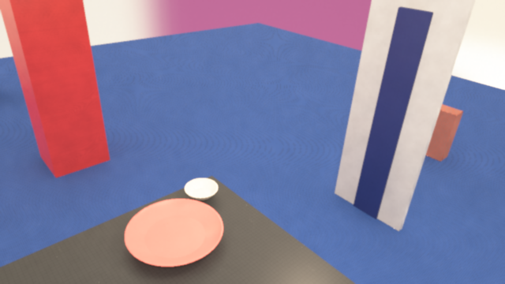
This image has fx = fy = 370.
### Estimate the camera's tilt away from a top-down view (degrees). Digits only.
61

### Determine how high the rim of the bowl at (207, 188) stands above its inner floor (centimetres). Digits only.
2.3

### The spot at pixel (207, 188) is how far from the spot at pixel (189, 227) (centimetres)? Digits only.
17.8

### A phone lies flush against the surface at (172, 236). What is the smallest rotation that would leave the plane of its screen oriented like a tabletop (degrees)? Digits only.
0

